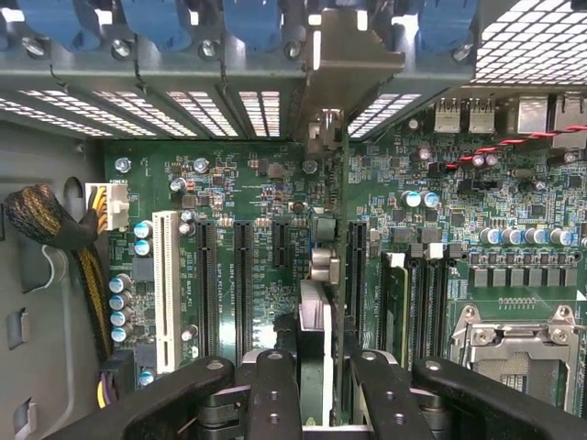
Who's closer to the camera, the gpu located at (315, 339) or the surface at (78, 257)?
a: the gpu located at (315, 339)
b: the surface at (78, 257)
a: the gpu located at (315, 339)
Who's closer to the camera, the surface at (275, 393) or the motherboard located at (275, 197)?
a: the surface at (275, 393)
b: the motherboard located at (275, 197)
a: the surface at (275, 393)
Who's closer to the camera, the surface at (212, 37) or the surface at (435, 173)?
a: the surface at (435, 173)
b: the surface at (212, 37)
b: the surface at (212, 37)
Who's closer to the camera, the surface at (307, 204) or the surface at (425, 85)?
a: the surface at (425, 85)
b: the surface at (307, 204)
a: the surface at (425, 85)
